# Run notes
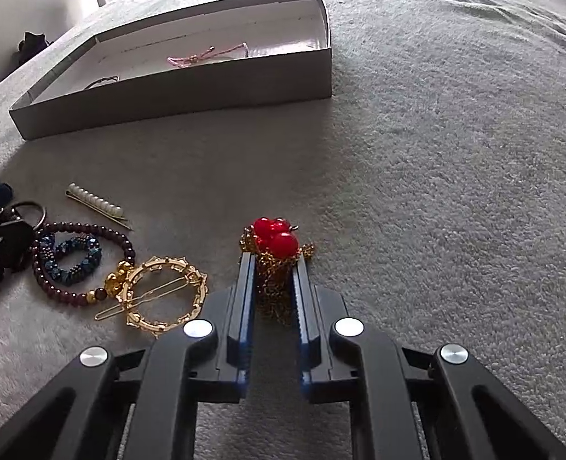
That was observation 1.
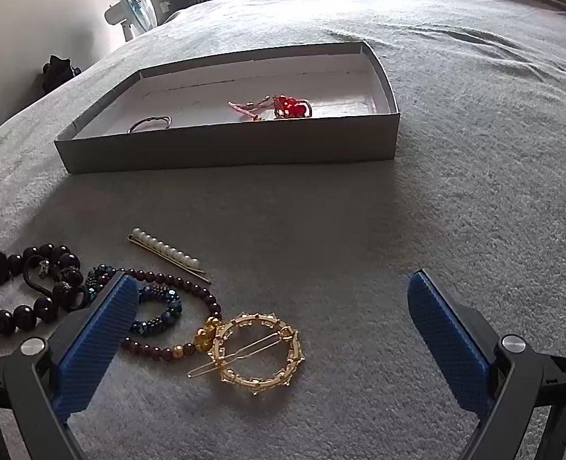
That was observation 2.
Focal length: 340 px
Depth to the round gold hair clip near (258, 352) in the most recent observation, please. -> Close to 0.141 m.
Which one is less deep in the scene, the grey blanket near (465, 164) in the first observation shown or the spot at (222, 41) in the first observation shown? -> It looks like the grey blanket near (465, 164) in the first observation shown is nearer.
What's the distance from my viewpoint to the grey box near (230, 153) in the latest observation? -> The depth is 0.236 m.
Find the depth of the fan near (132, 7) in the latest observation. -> 1.390 m, roughly.
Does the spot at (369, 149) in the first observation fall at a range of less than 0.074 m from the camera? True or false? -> False
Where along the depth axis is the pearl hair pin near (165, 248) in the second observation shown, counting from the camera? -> That's 0.187 m.
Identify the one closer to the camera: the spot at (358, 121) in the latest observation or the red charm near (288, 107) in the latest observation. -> The spot at (358, 121) in the latest observation is in front.
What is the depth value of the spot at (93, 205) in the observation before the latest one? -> That's 0.174 m.
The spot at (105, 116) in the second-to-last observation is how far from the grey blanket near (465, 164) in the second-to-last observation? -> Somewhere around 0.252 m.
